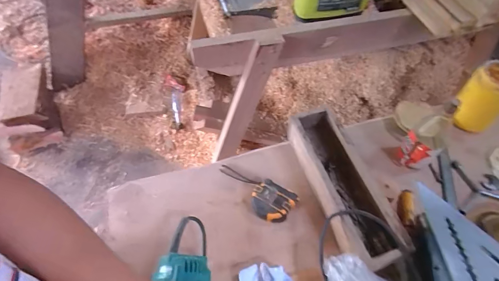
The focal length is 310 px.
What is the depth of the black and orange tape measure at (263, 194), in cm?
59.8
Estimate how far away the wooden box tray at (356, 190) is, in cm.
60.0
